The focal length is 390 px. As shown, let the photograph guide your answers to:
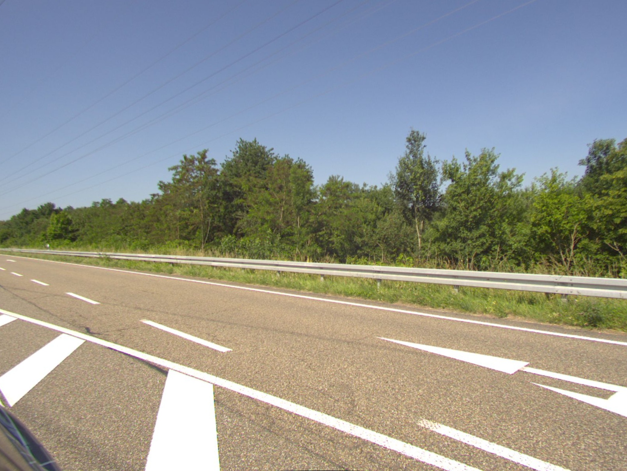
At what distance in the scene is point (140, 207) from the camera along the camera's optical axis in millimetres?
44323

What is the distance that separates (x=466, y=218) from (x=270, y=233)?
11.5 meters

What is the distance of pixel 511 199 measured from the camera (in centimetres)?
1530

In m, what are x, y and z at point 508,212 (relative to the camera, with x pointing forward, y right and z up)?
(16.57, 8.38, 0.98)

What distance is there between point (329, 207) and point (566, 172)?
1412 centimetres

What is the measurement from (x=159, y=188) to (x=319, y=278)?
33146mm

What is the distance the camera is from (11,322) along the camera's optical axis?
318 inches

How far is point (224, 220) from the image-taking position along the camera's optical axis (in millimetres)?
40028

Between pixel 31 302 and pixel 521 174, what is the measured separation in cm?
1742

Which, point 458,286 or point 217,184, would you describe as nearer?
point 458,286

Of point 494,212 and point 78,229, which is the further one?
point 78,229

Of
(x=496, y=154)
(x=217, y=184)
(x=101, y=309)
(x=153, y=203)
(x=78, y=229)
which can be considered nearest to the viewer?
(x=101, y=309)

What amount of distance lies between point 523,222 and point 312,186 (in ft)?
35.3

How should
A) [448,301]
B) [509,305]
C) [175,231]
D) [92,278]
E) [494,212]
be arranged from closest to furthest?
[509,305]
[448,301]
[494,212]
[92,278]
[175,231]

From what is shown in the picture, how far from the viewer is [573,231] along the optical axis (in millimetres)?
15134

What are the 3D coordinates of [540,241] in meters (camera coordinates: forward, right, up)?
(15.85, 9.40, -0.25)

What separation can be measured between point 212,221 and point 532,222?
31.9m

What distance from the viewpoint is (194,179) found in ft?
111

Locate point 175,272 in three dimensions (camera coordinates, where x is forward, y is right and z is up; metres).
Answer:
(17.06, -5.93, -1.57)

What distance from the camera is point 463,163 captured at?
51.9 feet

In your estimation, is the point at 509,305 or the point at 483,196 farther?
the point at 483,196

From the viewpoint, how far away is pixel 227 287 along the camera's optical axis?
488 inches

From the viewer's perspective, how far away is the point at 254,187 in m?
33.7
